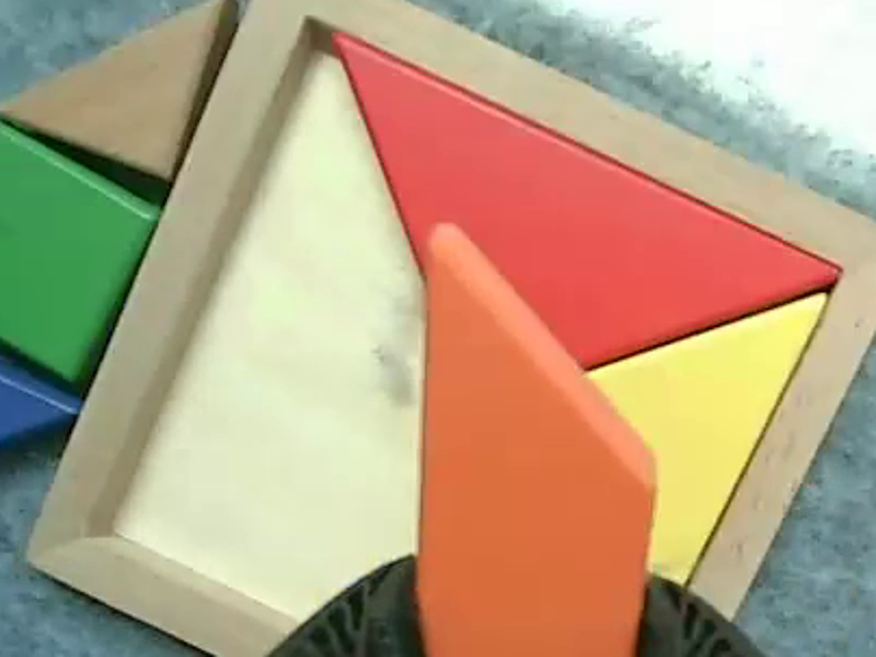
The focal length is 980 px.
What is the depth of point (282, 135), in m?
0.168
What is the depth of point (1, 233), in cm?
16.6
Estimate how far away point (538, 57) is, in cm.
16.9
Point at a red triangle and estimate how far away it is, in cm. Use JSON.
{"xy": [623, 263], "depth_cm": 16.3}
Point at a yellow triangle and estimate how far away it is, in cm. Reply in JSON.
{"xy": [701, 393], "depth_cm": 16.4}
